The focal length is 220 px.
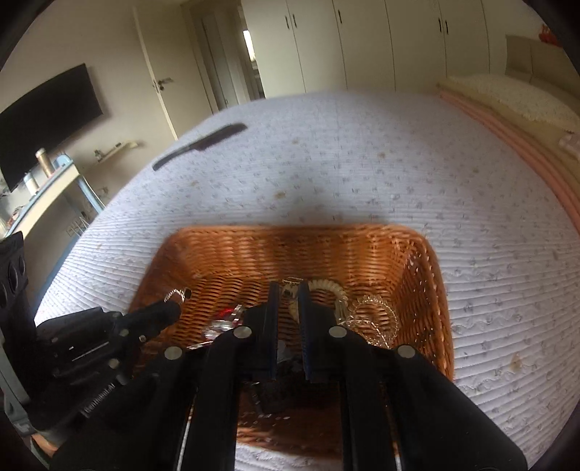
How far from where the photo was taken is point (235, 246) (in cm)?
23.9

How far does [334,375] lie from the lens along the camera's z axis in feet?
0.216

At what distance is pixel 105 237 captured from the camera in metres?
0.406

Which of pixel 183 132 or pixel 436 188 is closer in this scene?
pixel 436 188

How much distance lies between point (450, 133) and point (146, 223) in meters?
0.824

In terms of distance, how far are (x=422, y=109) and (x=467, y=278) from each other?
0.778 m

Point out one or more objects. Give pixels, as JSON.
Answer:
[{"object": "cream beaded bracelet", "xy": [328, 286]}]

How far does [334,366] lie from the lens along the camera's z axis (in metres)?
0.067

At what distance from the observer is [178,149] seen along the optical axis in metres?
0.644

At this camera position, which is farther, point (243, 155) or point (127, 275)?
point (243, 155)

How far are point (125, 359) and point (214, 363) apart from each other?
0.245 ft

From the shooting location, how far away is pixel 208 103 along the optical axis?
2.300 meters

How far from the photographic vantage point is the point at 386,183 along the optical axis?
13.74 inches

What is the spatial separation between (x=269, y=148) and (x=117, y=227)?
42.3 centimetres

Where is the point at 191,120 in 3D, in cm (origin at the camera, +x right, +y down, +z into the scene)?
(-107.4, -126.9, 206.4)

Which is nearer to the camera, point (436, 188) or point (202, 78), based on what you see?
point (436, 188)

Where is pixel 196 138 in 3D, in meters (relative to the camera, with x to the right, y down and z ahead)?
(-0.359, -0.376, 0.760)

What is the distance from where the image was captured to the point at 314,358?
0.070m
